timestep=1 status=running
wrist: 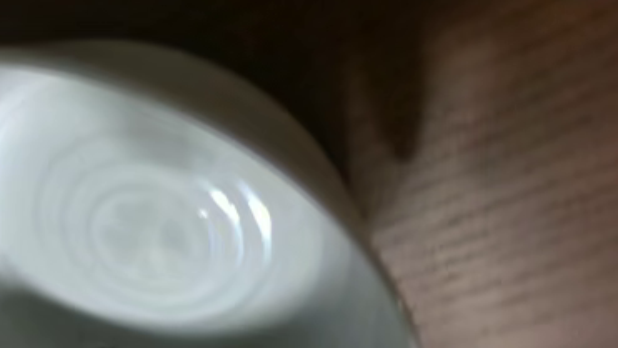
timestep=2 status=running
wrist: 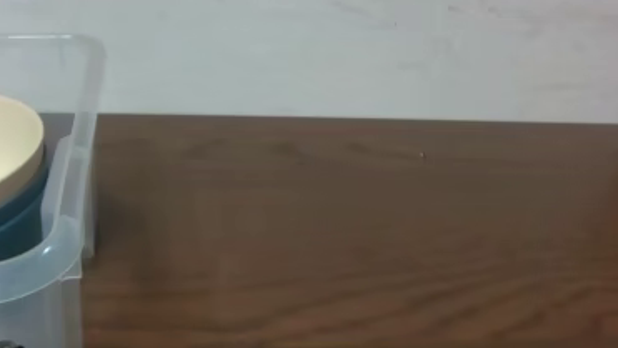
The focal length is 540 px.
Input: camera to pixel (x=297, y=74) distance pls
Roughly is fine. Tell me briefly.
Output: The picture puts pixel (x=297, y=74) at a depth of 597 millimeters.
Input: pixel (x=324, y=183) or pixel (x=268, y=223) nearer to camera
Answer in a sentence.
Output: Checking pixel (x=324, y=183) against pixel (x=268, y=223), the one with less depth is pixel (x=268, y=223).
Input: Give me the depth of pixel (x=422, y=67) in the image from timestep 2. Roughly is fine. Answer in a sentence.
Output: Pixel (x=422, y=67) in the image from timestep 2 lies at roughly 615 millimeters from the camera.
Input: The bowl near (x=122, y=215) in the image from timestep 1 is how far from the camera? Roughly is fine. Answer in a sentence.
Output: The distance from the camera to the bowl near (x=122, y=215) in the image from timestep 1 is 128 millimeters.
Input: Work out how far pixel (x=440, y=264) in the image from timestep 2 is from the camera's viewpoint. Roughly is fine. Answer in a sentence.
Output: Along the camera's viewing axis, pixel (x=440, y=264) in the image from timestep 2 is 411 millimeters out.
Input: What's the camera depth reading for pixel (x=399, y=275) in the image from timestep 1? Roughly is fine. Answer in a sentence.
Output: From where the picture was taken, pixel (x=399, y=275) in the image from timestep 1 is about 133 millimeters away.
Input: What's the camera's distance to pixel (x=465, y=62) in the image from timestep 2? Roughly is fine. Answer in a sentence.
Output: The camera sees pixel (x=465, y=62) in the image from timestep 2 at a depth of 619 millimeters.
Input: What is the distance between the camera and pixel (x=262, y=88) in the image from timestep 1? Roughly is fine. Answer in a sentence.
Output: Pixel (x=262, y=88) in the image from timestep 1 sits 111 millimeters from the camera.
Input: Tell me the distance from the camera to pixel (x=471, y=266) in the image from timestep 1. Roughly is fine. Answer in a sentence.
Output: The camera sees pixel (x=471, y=266) in the image from timestep 1 at a depth of 130 millimeters.
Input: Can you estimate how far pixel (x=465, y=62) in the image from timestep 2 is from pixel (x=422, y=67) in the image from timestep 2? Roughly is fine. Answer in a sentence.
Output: The vector from pixel (x=422, y=67) in the image from timestep 2 to pixel (x=465, y=62) in the image from timestep 2 has a length of 50 millimeters.
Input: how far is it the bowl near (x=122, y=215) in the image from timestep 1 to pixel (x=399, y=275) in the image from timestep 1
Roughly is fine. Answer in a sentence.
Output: Pixel (x=399, y=275) in the image from timestep 1 lies at a distance from the bowl near (x=122, y=215) in the image from timestep 1 of about 69 millimeters.
